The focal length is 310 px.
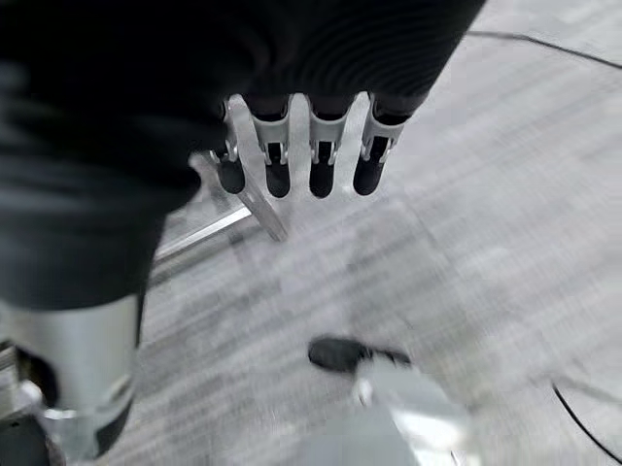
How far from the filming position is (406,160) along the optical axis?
0.68 m

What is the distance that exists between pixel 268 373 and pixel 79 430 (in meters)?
0.58

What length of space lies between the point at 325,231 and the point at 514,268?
0.37 m

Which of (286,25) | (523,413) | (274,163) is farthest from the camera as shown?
(523,413)

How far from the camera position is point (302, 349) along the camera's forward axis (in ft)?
1.99

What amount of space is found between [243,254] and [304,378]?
288 mm

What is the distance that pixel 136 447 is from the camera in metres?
0.62

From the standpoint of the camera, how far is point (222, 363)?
2.058 feet

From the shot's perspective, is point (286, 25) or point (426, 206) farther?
point (426, 206)

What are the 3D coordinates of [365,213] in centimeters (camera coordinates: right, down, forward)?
(15.0, -7.5, 66.1)

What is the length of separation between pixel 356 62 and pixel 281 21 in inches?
0.89

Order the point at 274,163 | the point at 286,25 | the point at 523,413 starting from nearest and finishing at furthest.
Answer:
the point at 286,25 < the point at 274,163 < the point at 523,413

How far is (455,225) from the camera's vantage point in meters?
0.62

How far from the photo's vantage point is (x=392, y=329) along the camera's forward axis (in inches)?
23.14

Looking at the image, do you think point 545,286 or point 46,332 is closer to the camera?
point 46,332

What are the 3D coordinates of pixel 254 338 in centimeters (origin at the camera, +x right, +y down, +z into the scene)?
(-8.7, 18.6, 63.0)

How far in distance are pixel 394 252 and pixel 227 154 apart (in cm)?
52.7

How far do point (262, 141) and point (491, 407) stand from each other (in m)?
0.61

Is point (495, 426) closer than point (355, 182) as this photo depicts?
No

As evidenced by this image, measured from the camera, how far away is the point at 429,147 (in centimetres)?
67.6

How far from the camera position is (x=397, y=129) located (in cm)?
13.0

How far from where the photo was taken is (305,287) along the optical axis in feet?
2.10

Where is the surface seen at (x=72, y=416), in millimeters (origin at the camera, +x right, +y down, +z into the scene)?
(-46, 34, 63)
